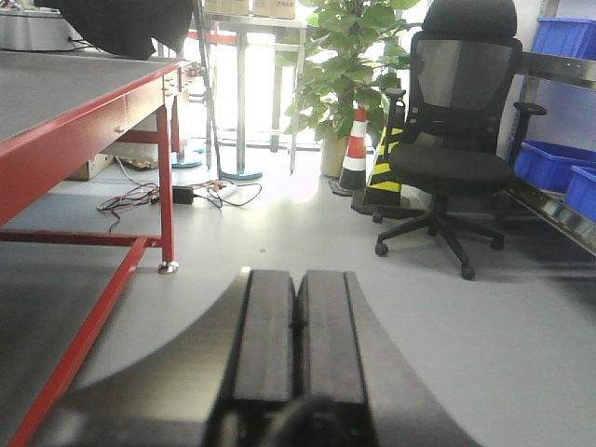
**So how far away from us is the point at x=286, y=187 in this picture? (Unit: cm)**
274 cm from the camera.

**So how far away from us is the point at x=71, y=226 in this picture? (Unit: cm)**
212 cm from the camera.

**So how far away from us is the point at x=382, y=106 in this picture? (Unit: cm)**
261 cm from the camera.

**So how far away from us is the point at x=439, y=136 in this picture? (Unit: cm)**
217 cm from the camera.

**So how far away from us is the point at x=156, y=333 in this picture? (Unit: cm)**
145 cm from the camera.

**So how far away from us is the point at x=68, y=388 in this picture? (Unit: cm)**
122 cm from the camera.

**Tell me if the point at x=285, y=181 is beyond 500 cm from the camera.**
no

